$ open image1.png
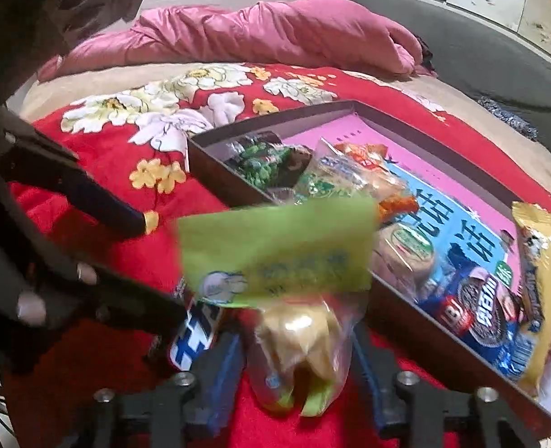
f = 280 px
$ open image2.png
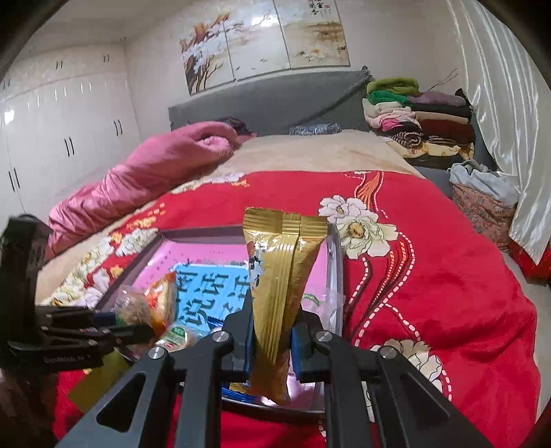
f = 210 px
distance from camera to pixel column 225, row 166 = 90.2 centimeters
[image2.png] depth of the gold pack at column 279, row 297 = 8.5 centimeters
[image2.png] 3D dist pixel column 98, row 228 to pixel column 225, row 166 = 61.2 centimeters
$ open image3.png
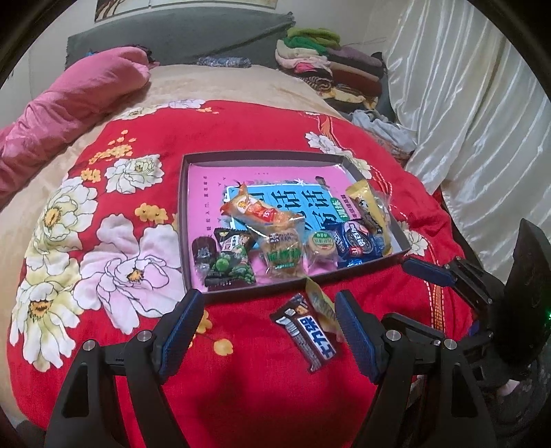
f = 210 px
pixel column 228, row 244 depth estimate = 21.2 centimeters
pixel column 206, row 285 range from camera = 19.9 centimeters
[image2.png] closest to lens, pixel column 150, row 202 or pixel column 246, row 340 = Pixel column 246, row 340
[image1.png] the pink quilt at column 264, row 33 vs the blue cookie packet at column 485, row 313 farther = The pink quilt
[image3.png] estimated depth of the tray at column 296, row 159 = 36.6 centimeters
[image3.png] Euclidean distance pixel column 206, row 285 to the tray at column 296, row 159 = 27.3 centimeters
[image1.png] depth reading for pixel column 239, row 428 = 9.0 centimeters
